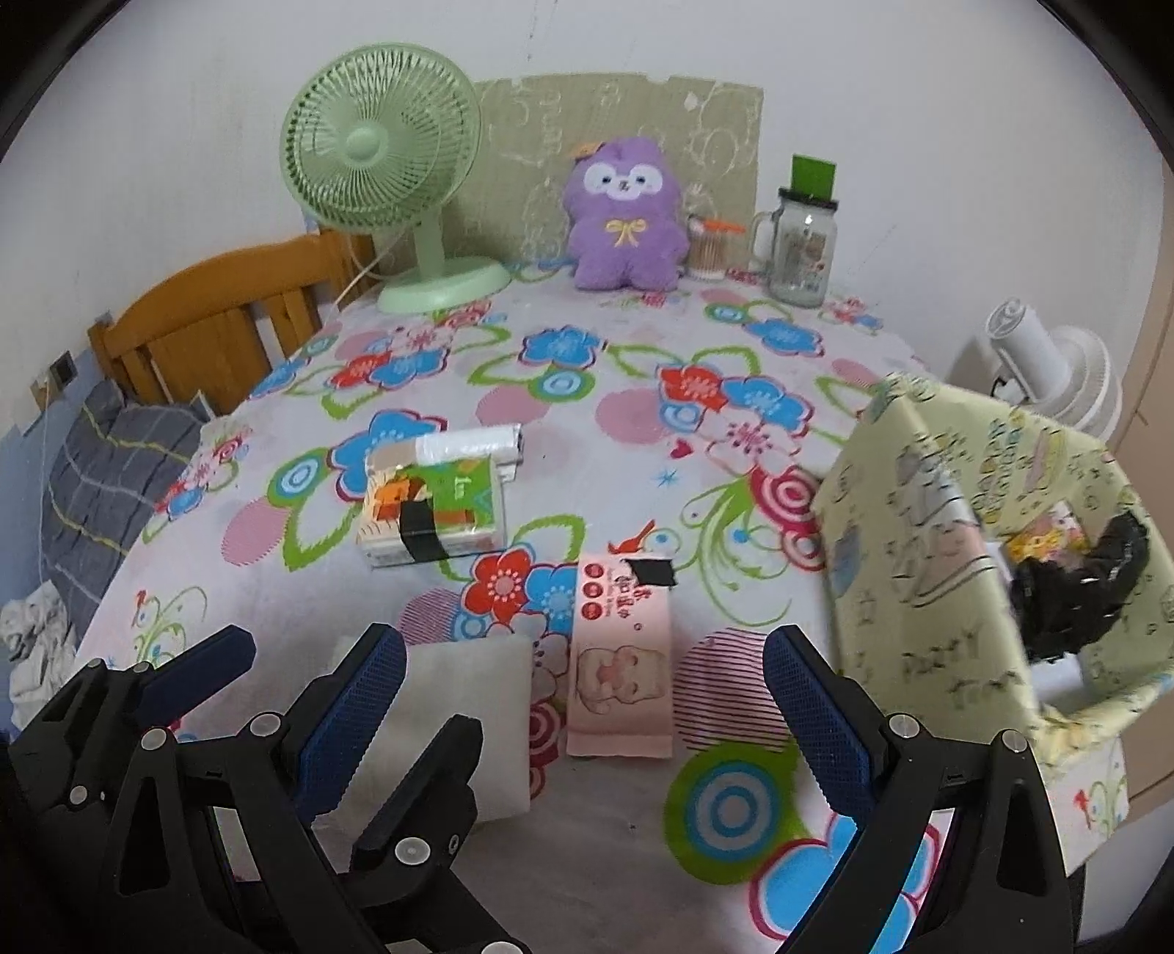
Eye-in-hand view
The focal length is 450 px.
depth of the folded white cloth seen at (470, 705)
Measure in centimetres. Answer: 14.8 centimetres
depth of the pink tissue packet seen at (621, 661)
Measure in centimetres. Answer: 17.0 centimetres
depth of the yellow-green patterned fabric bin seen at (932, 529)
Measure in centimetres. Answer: 10.9 centimetres
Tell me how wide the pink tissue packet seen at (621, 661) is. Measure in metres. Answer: 0.041 metres
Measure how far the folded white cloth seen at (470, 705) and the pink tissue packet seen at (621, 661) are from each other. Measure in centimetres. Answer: 6.0 centimetres
